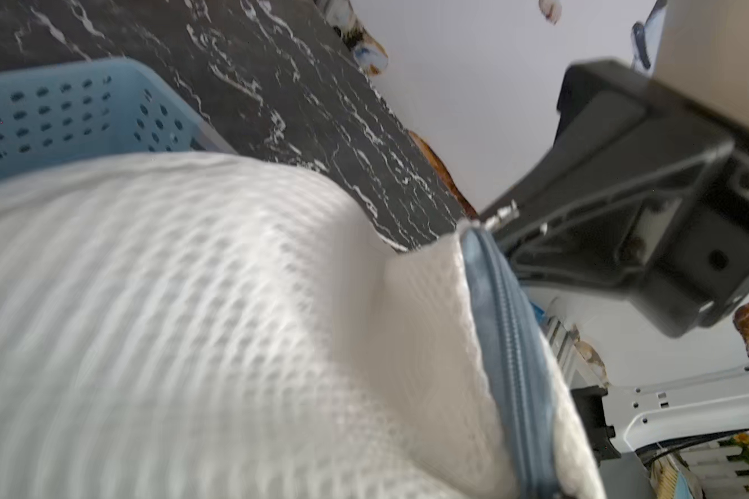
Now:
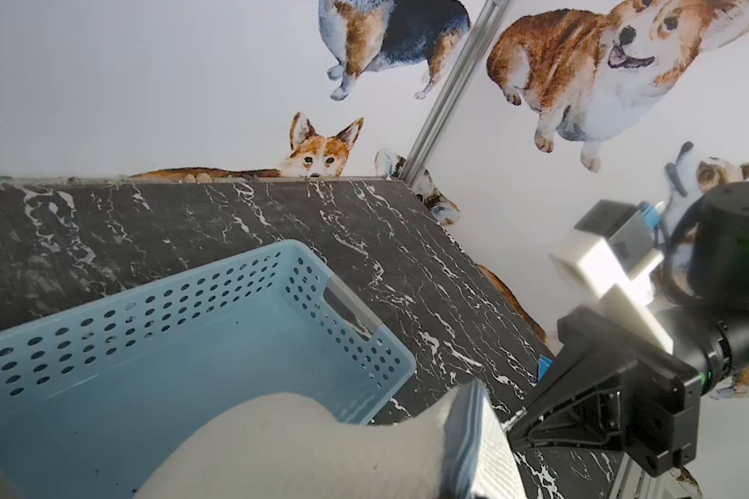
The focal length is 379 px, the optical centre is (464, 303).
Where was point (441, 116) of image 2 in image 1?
out of view
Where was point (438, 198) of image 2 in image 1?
[360, 35]
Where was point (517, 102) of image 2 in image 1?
out of view
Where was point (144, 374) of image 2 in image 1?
out of view
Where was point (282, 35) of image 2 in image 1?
out of view
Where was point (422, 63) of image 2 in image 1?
out of view
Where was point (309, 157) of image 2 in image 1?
out of view
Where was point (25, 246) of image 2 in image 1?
out of view
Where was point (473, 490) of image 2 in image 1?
moved
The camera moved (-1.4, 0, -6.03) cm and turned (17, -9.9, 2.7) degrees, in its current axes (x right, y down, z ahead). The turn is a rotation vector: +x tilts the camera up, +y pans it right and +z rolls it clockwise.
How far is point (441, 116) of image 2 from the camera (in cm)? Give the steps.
In image 1: out of view, so can't triangulate
Depth by eye ≈ 82.1 cm
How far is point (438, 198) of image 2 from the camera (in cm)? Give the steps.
In image 1: (360, 35)
Lens distortion: small, but non-square pixels can throw off triangulation
Depth by eye ≈ 89.8 cm
